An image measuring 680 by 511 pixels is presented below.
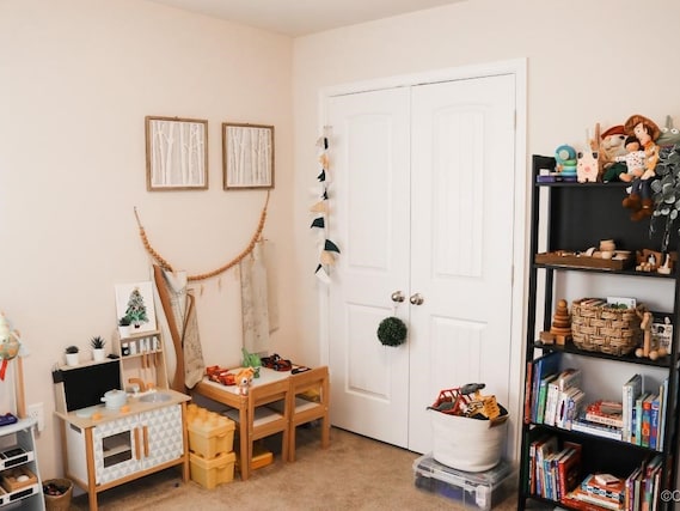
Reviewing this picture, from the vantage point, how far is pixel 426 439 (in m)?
3.65

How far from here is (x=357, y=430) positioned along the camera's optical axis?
3983mm

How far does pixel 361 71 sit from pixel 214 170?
1.01 m

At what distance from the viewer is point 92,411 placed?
3113 mm

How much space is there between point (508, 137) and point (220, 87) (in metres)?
1.62

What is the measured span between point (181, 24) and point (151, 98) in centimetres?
45

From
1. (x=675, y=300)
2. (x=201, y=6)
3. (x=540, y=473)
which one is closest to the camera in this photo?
(x=675, y=300)

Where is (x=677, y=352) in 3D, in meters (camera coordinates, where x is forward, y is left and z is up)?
(2.49, -1.28, -0.37)

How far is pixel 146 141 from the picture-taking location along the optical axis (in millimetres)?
3402

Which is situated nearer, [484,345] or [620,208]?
[620,208]

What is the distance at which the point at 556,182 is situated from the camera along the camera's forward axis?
108 inches

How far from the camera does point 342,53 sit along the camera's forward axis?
3844 millimetres

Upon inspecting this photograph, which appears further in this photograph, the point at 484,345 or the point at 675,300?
the point at 484,345

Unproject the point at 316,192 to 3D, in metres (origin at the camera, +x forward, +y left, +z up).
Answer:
(4.02, 0.14, 0.38)

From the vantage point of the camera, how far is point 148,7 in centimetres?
337

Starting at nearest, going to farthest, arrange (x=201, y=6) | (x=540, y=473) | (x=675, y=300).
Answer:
(x=675, y=300) < (x=540, y=473) < (x=201, y=6)

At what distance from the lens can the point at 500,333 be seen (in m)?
3.30

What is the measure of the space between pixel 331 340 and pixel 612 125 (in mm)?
2056

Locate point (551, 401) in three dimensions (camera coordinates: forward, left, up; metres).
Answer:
(2.83, -0.91, -0.63)

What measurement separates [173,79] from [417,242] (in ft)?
5.11

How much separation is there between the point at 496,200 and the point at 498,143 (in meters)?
0.28

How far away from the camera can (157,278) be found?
3.46m

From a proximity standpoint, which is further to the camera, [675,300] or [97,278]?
[97,278]
